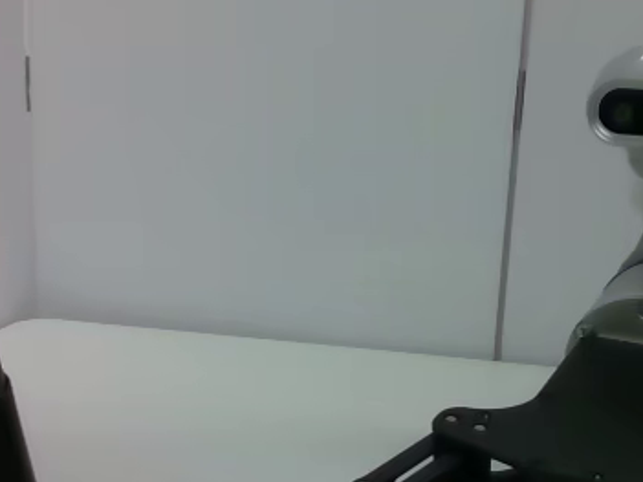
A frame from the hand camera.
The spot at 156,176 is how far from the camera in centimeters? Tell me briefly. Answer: 89.3 cm.
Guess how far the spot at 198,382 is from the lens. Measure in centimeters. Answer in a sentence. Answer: Its depth is about 77.4 cm.
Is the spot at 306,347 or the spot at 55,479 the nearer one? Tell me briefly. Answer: Going with the spot at 55,479.
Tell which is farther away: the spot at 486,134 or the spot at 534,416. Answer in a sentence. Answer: That's the spot at 486,134.
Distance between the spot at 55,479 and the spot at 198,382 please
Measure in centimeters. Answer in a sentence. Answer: They're about 18.7 cm apart.
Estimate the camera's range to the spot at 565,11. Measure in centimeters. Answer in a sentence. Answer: The spot at 565,11 sits about 80.2 cm away.
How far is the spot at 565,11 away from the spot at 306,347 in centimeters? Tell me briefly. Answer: Close to 31.3 cm.
